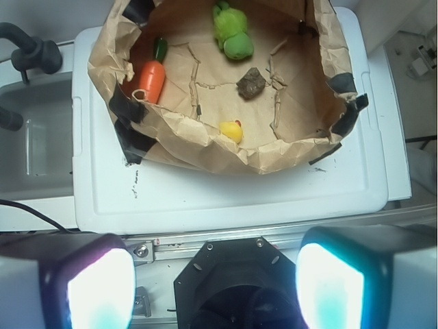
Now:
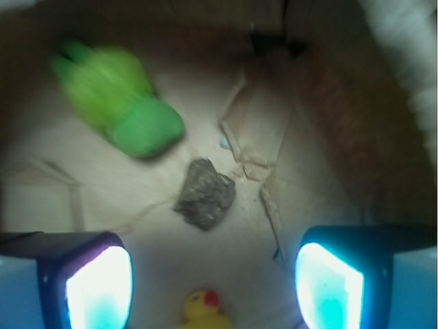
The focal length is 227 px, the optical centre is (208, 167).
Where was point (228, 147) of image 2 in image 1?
[269, 71]
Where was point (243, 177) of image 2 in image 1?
[270, 85]
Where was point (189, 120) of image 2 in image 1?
[256, 53]
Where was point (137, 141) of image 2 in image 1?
[234, 47]
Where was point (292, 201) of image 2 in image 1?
[289, 104]
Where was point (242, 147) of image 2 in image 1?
[275, 71]
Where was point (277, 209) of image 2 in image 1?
[280, 105]
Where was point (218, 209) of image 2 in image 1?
[254, 92]
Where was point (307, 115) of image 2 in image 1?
[311, 69]
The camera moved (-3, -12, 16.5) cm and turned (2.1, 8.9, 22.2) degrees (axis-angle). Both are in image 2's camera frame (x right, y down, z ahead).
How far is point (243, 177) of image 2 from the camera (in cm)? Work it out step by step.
Same point in image 1: (270, 85)
Lens distortion: small
Without the rotation = (270, 85) rotated by (-2.1, -8.9, -22.2) degrees = (201, 85)
Disparity in y = 85 - 177 = -92 px
Pixels from centre = 85 - 167 = -82 px
Depth = (focal length * move down - pixels from centre * move ahead) / disparity = (227 * (-12) - (-82) * 16.5) / (-92) = (-2724 - (-1353)) / (-92) = -1371 / (-92) = 14.9 cm
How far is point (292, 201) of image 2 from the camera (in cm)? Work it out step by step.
Same point in image 1: (289, 104)
Lens distortion: small
Without the rotation = (289, 104) rotated by (-2.1, -8.9, -22.2) degrees = (225, 96)
Disparity in y = 96 - 201 = -105 px
Pixels from centre = 96 - 167 = -71 px
Depth = (focal length * move down - pixels from centre * move ahead) / disparity = (227 * (-12) - (-71) * 16.5) / (-105) = (-2724 - (-1171.5)) / (-105) = -1552.5 / (-105) = 14.8 cm
